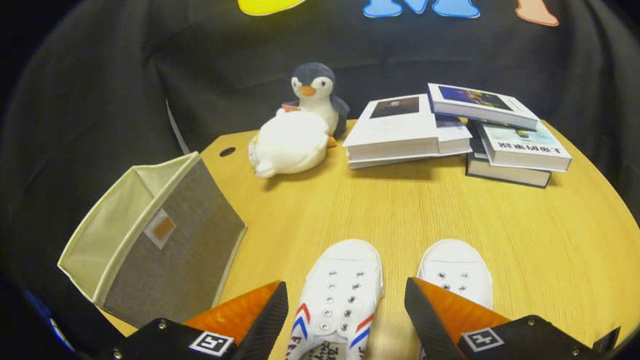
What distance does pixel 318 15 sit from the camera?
57.1 centimetres

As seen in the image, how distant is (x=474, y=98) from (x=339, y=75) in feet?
1.40

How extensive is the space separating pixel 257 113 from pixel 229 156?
272 millimetres

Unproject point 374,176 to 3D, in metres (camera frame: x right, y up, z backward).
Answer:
(0.100, 0.007, -0.432)

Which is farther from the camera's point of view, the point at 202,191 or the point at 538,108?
the point at 538,108

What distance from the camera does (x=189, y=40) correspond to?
0.67m

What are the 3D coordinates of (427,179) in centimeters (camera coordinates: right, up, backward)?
(18.7, 0.2, -39.1)

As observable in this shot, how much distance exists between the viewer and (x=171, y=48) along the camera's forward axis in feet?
2.29

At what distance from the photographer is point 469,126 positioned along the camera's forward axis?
0.44 meters

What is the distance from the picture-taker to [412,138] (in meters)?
0.36

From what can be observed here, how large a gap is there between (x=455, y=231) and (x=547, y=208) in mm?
185

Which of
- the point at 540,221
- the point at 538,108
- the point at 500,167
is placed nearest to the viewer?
the point at 540,221

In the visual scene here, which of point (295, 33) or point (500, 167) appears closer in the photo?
point (500, 167)

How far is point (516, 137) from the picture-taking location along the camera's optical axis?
0.33 meters

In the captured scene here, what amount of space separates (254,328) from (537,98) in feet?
3.07

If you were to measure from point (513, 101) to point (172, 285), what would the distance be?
0.77 m

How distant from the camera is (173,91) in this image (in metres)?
0.83

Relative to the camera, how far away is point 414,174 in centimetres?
40.9

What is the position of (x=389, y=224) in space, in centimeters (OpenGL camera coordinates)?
(10.1, -7.4, -33.6)

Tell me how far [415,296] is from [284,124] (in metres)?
0.43

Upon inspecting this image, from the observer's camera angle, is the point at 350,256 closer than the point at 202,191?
Yes

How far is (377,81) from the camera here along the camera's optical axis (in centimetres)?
68.0

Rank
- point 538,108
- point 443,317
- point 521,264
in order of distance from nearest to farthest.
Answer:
point 443,317 → point 521,264 → point 538,108
